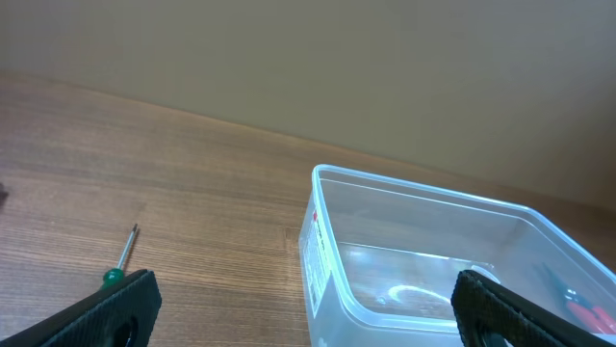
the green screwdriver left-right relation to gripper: left
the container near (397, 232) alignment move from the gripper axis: 0.11 meters right, then 0.17 meters down
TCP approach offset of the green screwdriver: 0.12 meters
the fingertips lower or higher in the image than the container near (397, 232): lower
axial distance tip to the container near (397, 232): 0.25 meters
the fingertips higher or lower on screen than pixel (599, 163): lower
